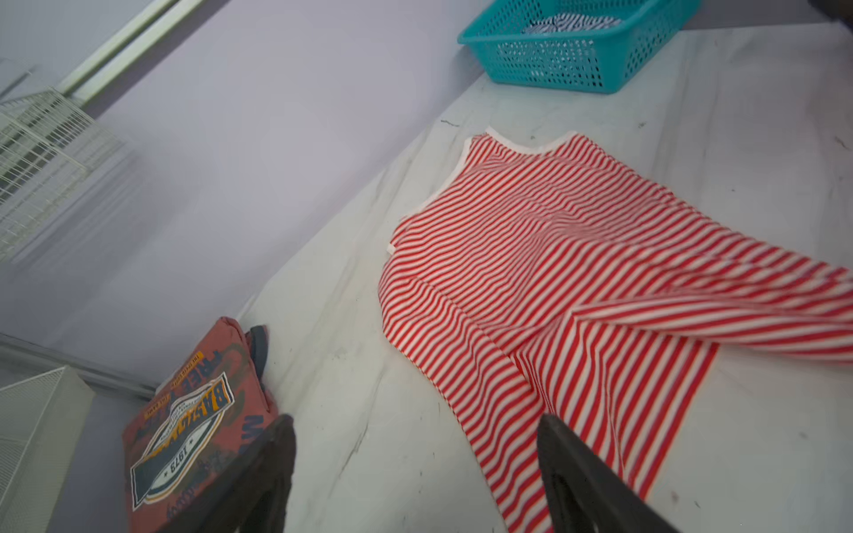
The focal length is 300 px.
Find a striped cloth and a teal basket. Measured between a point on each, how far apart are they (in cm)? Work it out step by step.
Striped cloth: pixel (567, 291), depth ≈ 32.5 cm
Teal basket: pixel (591, 61), depth ≈ 42.9 cm
Gap across the image ≈ 31.1 cm
Depth gap = 42.9 − 32.5 = 10.4 cm
Total distance = √(gap across the image² + depth gap²) = √(31.1² + 10.4²) = 32.8 cm
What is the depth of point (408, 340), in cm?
36.9
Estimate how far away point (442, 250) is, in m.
0.45
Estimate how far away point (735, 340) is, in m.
0.22
